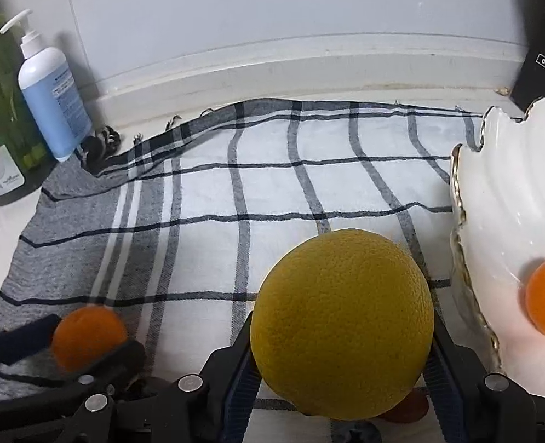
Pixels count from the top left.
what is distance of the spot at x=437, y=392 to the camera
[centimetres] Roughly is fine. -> About 8 centimetres from the camera.
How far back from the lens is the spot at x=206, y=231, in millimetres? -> Somewhere near 236 millimetres.
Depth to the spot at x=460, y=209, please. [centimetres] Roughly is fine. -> I'd estimate 13 centimetres.
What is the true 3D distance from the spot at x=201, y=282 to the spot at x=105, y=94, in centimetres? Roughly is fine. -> Looks like 29 centimetres.
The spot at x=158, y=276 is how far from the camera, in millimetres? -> Close to 216 millimetres.
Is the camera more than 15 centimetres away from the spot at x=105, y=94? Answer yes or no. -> Yes.
